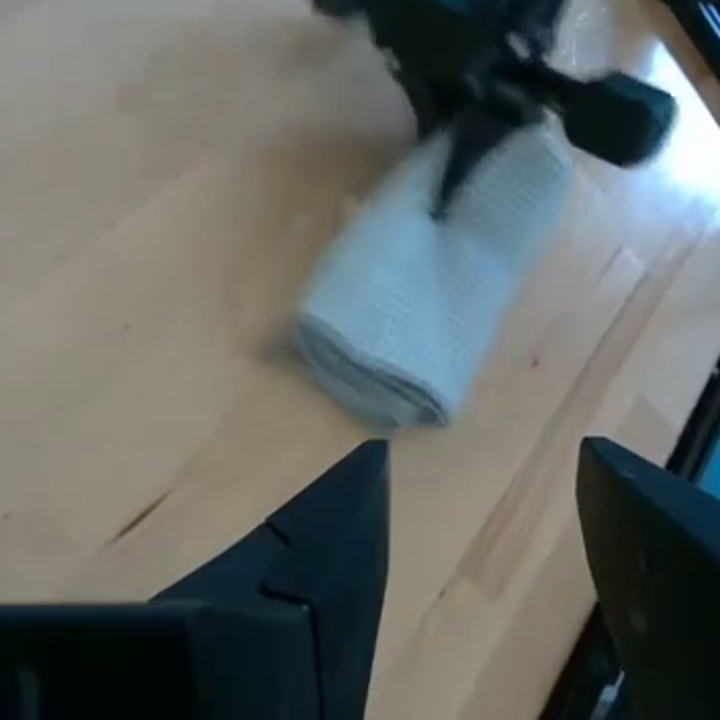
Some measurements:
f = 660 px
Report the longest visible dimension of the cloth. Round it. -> 15 cm
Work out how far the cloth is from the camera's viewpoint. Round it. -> 34 cm
